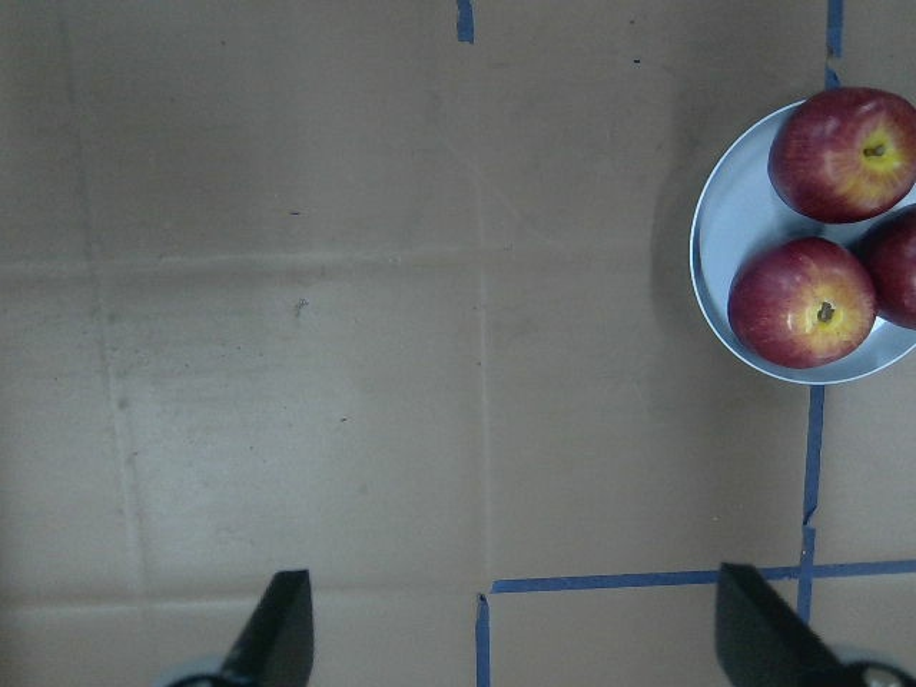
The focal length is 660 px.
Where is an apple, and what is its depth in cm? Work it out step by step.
Location: (845, 149)
Edge pixels: (842, 88), (842, 222)
Apparent size = 222 − 88 = 134 px
Real size ≈ 7.5 cm
Distance from the camera = focal length × real size / apparent size = 660 × 7.5 / 134 = 36.9 cm
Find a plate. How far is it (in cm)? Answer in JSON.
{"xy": [742, 218], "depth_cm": 43.5}
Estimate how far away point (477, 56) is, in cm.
41.9
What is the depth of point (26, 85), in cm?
41.4
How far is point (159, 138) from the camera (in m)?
0.42
